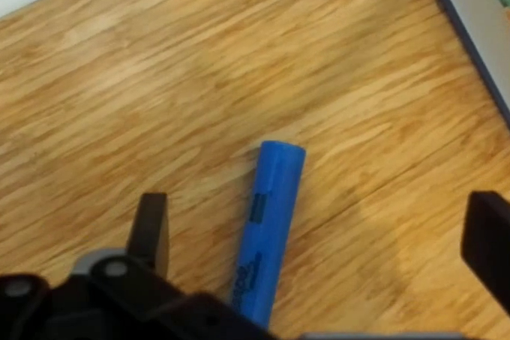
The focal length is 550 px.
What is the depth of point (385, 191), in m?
0.23
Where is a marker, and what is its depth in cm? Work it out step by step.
Position in the image: (268, 230)
Endpoints: (243, 229), (287, 238)
Size in the image = sqrt((287 - 243)^2 + (238 - 229)^2) = 45 px
True size ≈ 1.7 cm
Depth = focal length * true size / size in the image = 550 * 1.7 / 45 = 20.8 cm
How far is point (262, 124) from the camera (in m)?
0.23
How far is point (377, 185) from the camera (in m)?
0.23
